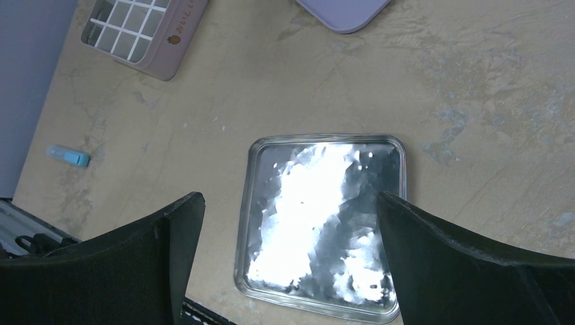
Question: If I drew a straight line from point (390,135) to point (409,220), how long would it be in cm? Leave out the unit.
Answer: 22

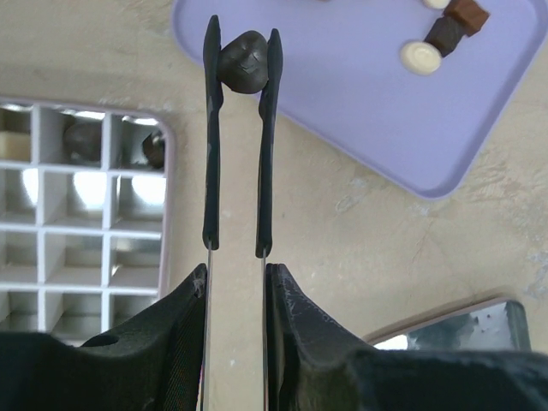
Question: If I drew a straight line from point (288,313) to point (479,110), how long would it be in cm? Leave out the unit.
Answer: 36

